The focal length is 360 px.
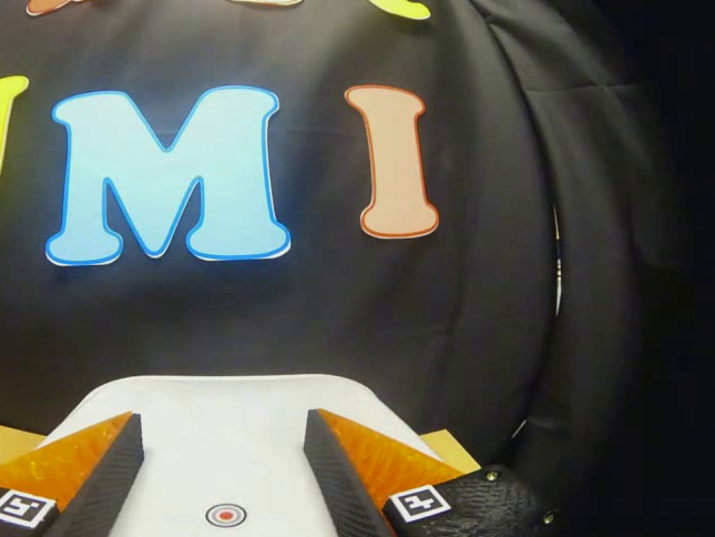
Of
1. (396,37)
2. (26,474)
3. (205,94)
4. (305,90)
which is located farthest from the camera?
(396,37)

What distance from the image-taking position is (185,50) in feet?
1.343

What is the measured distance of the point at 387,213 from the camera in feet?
1.821

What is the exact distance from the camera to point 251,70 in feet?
1.483

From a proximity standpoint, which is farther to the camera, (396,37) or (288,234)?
(396,37)

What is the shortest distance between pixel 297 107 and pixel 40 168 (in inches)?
15.82

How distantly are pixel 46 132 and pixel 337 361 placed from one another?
606 millimetres

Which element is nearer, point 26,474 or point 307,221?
point 26,474

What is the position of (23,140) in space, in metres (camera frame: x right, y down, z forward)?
(-0.463, -0.227, 0.312)

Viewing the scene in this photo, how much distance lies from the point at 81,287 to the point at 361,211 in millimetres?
430

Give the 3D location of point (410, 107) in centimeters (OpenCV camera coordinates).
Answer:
(11.7, -31.2, 56.8)

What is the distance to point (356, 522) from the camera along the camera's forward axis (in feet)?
0.264

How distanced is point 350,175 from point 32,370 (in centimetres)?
60.3

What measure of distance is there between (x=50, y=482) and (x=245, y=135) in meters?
0.488

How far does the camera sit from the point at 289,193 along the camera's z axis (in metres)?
0.482

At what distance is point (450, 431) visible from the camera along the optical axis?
2.207ft

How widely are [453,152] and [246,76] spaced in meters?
0.384

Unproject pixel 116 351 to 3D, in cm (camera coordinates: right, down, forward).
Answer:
(-32.6, 13.8, 39.9)

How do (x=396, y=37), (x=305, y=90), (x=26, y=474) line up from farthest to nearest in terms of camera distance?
(x=396, y=37) > (x=305, y=90) > (x=26, y=474)

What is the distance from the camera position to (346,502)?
93 millimetres

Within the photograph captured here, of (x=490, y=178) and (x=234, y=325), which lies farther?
(x=490, y=178)

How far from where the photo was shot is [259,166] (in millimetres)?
456

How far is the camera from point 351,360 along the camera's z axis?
0.554 metres
